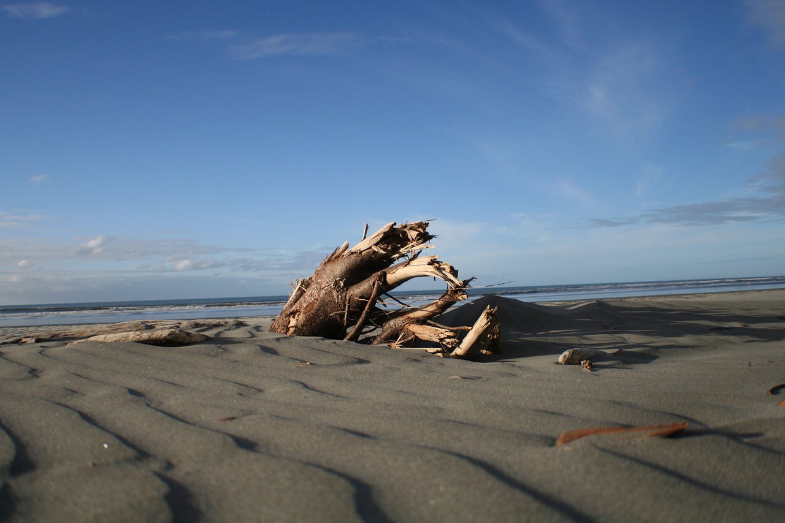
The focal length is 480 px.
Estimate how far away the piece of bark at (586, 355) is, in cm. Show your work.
Opposite edges: (560, 354), (609, 354)
True span ≈ 37.9 cm
Span in the image = 609 − 560 = 49 px
Depth = focal length × true span / span in the image = 480 × 37.9 / 49 = 371.3 cm
